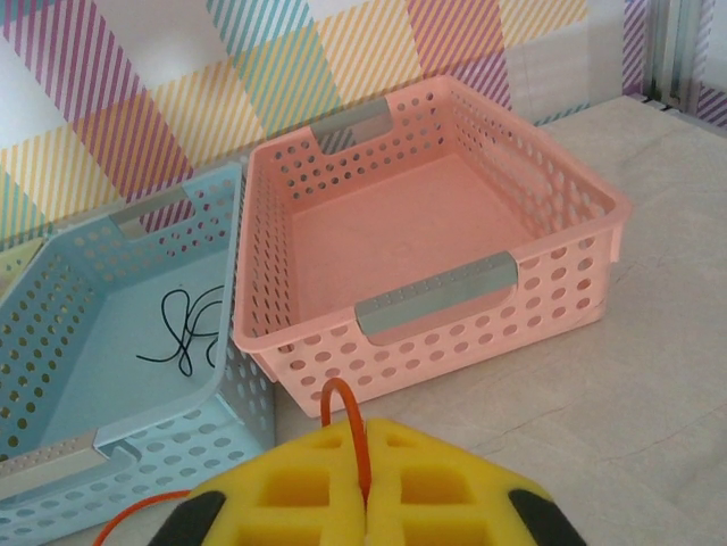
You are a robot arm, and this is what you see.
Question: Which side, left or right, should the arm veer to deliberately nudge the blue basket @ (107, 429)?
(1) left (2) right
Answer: (1)

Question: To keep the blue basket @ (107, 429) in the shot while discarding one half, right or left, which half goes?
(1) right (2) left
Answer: (1)

